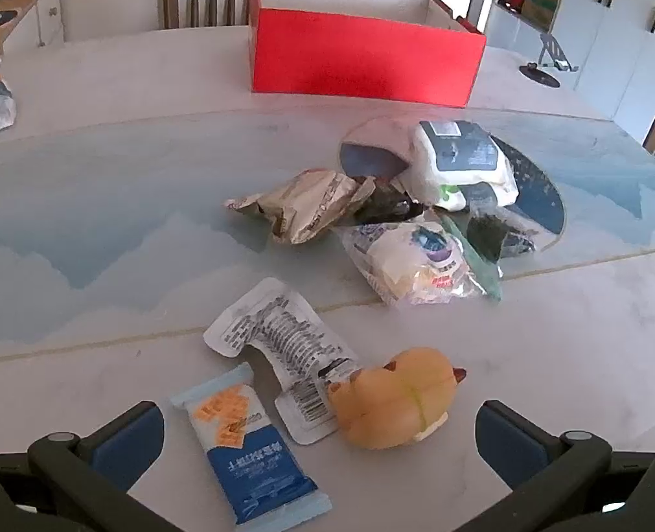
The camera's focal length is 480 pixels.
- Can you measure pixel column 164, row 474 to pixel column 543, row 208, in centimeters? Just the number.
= 42.6
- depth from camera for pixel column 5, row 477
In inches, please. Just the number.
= 2.9
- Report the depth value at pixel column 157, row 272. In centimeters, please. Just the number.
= 33.3
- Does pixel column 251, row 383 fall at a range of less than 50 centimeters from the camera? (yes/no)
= yes
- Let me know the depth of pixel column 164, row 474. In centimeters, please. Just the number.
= 23.2
